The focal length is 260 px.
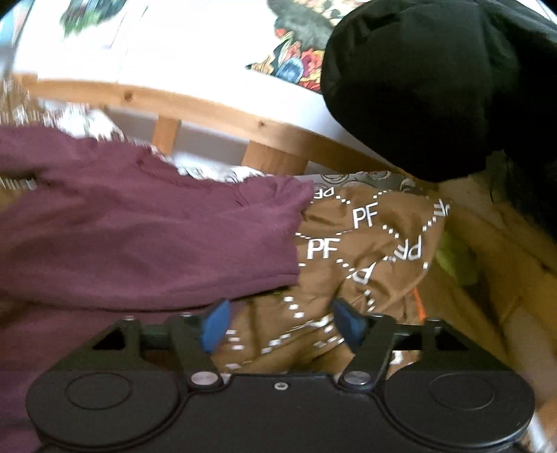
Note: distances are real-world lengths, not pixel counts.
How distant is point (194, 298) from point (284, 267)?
0.290ft

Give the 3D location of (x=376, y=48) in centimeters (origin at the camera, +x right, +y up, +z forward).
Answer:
(9.7, 19.8, 20.1)

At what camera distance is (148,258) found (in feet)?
0.762

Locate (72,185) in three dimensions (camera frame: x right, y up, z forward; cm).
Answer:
(-27.7, 7.2, 25.6)

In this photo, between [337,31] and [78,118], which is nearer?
[337,31]

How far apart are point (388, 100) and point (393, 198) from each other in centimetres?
11.7

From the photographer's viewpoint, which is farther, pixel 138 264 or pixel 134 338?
pixel 138 264

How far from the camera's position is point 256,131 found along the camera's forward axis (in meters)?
0.456

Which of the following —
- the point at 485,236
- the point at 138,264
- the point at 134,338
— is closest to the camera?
the point at 134,338

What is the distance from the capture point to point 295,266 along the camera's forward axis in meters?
0.249

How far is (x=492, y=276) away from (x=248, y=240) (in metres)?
0.343

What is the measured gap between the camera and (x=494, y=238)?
11.66 inches

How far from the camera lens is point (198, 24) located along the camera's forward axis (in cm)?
39.7

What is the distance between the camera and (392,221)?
282mm

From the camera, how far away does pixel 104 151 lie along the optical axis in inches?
13.68

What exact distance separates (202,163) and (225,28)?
12.32 inches

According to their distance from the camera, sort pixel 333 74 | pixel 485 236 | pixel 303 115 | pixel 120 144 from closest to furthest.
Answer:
1. pixel 333 74
2. pixel 485 236
3. pixel 120 144
4. pixel 303 115

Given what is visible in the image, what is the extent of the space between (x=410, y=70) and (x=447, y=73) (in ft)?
0.129

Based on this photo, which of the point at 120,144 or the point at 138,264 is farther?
the point at 120,144

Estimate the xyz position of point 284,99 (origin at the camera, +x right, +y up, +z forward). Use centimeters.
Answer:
(0.6, 29.7, 48.9)

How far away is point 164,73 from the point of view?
1.445 ft

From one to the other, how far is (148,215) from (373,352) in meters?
0.280

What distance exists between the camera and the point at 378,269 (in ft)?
0.757
